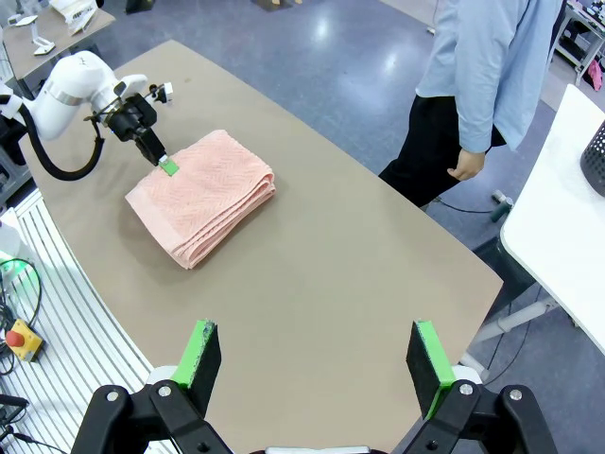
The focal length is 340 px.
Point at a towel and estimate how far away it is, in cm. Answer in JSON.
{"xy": [203, 194], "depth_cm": 61.9}
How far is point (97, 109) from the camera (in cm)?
54.3
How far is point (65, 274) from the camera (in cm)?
72.6
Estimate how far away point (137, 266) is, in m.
0.604
